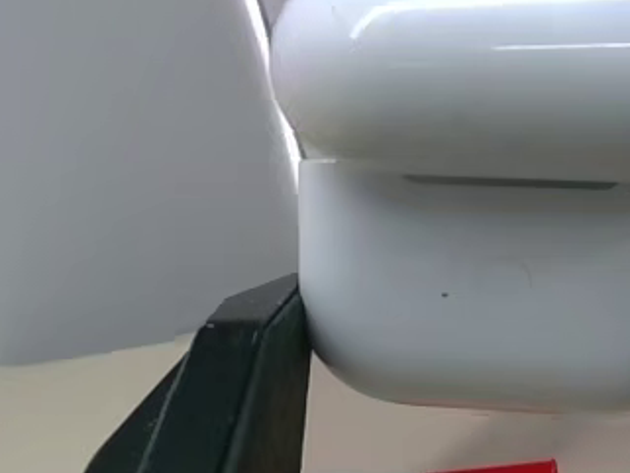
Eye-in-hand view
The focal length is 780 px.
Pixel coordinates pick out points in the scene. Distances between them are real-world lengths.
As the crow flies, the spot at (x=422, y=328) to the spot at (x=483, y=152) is 22 mm.
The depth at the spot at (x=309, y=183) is 90 mm.
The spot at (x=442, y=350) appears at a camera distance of 88 mm.
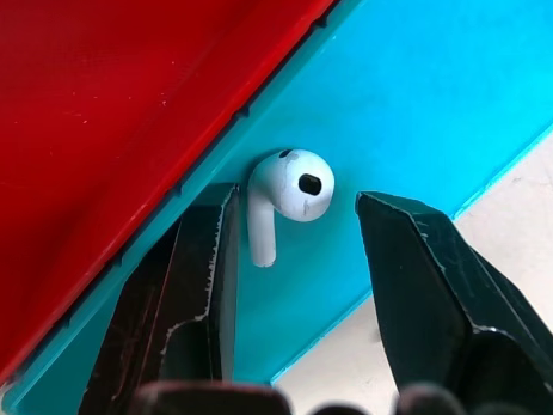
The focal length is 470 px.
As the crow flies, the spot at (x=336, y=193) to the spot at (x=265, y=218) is 18 mm.
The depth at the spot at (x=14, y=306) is 97 mm.
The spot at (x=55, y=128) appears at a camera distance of 92 mm.
